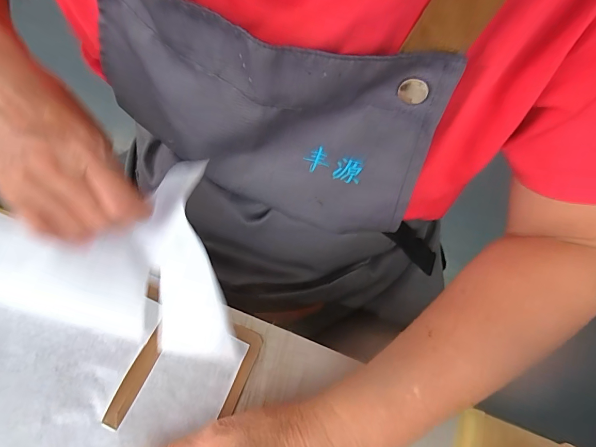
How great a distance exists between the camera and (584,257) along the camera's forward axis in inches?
9.47

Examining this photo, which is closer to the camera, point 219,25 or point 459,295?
point 219,25

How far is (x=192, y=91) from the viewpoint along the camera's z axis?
0.741ft

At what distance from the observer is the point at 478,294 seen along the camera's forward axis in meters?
0.25

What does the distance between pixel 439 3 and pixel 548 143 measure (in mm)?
102

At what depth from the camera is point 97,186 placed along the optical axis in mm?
226

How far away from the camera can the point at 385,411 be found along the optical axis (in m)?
0.22

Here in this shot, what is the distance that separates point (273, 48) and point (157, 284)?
0.653 feet

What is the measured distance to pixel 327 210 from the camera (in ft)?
0.85

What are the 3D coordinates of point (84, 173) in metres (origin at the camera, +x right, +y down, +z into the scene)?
(-0.135, -0.032, 0.220)

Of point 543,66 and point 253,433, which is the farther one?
point 253,433

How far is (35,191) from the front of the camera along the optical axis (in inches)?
8.62

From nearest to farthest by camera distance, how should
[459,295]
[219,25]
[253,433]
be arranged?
[219,25]
[253,433]
[459,295]

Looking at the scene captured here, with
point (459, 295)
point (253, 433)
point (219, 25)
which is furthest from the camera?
point (459, 295)

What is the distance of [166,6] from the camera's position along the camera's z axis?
0.18 metres

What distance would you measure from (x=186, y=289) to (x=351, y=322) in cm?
21.4

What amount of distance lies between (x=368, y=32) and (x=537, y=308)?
0.19 metres

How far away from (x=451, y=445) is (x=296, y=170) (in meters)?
0.22

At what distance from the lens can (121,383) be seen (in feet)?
0.86

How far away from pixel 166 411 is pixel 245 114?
8.54 inches

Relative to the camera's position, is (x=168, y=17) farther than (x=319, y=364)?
No

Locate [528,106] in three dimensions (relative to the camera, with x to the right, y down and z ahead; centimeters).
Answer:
(11.7, -6.1, 20.2)

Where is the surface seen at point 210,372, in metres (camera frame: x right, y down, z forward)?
(-0.068, 0.114, 0.275)
